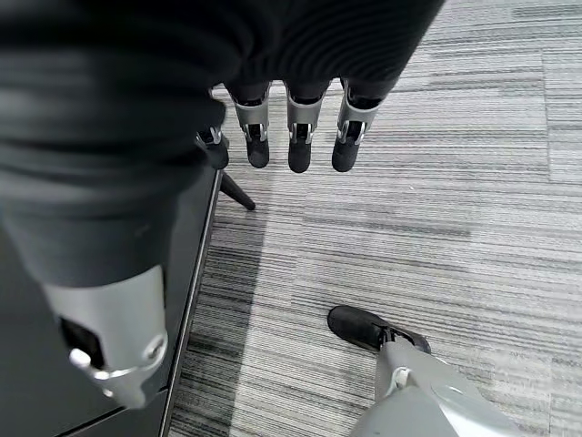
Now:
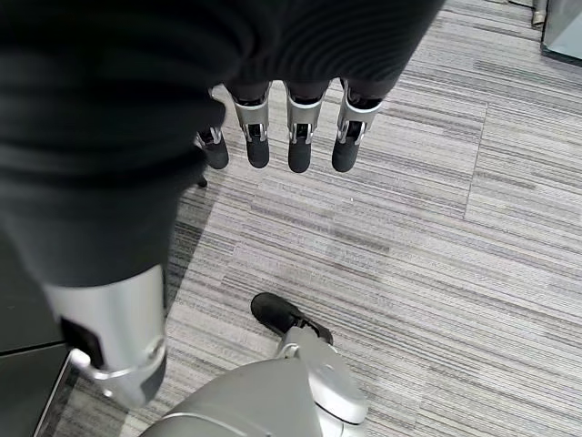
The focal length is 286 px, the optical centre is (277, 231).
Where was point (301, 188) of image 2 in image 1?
[352, 188]
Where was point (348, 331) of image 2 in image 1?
[444, 334]
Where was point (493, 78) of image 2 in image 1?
[539, 22]
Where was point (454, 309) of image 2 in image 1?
[566, 287]
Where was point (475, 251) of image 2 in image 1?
[574, 215]
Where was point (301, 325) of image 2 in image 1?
[391, 336]
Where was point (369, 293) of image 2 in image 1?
[459, 287]
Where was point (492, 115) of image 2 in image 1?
[550, 60]
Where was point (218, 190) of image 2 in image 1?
[267, 210]
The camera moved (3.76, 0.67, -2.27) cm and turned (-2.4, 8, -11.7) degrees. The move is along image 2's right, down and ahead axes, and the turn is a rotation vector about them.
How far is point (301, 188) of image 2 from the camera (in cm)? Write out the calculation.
In image 1: (352, 188)
Lens distortion: small
Without the rotation = (352, 188) rotated by (2.4, -8, 11.7) degrees = (319, 189)
Shift in x = 319 - 301 = 18 px
Pixels from centre = 319 - 277 = 42 px
Depth = (focal length * move right - pixels from centre * move ahead) / shift = (286 * 3.76 - 42 * (-2.27)) / 18 = (1075.36 - (-95.34)) / 18 = 1170.7 / 18 = 65.0 cm
